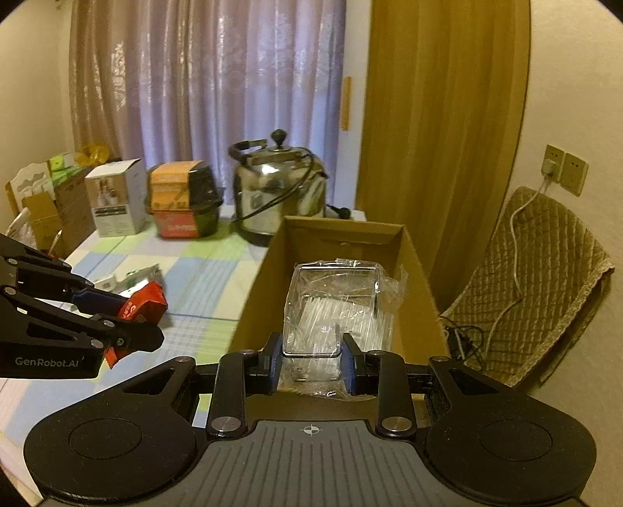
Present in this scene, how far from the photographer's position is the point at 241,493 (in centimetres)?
3.7

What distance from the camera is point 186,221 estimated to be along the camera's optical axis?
634 millimetres

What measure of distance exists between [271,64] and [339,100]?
1.380 ft

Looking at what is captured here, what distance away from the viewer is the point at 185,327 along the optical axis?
447mm

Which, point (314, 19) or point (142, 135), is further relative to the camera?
point (142, 135)

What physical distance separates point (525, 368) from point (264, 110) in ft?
5.326

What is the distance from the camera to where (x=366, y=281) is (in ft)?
0.526

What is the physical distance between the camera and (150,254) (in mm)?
617

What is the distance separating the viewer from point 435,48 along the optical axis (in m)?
0.551

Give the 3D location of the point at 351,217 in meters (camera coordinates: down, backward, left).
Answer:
(-0.145, -0.794, -0.110)

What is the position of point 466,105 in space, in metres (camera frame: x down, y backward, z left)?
(-0.463, -0.636, -0.437)

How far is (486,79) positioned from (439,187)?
37.5 centimetres

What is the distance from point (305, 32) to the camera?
1.145 metres

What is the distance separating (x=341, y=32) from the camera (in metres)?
1.129

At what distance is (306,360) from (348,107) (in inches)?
42.54

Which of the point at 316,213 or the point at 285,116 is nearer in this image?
the point at 316,213

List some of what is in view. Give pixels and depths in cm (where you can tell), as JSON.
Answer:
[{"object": "clear plastic packet", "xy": [335, 304]}, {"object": "cardboard box", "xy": [419, 269], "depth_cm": 37.8}]

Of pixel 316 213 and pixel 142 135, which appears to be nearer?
pixel 316 213
